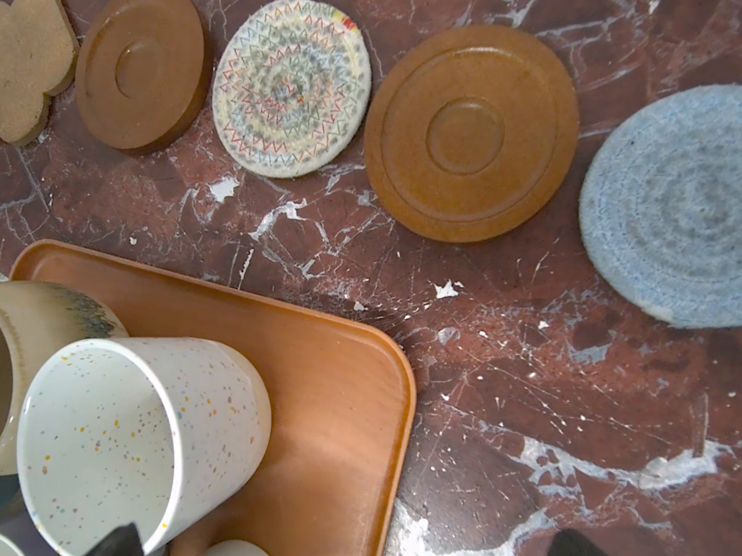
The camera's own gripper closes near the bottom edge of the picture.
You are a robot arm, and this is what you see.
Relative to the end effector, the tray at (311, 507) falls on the left.
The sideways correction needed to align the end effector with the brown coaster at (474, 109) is 76 millimeters to the right.
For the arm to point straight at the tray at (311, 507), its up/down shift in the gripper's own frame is 119 millimeters down.
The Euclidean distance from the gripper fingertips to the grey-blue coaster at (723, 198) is 224 millimeters.
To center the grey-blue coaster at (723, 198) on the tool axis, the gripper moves 179 millimeters to the right and 45 millimeters up.
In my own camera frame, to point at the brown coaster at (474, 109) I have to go up.
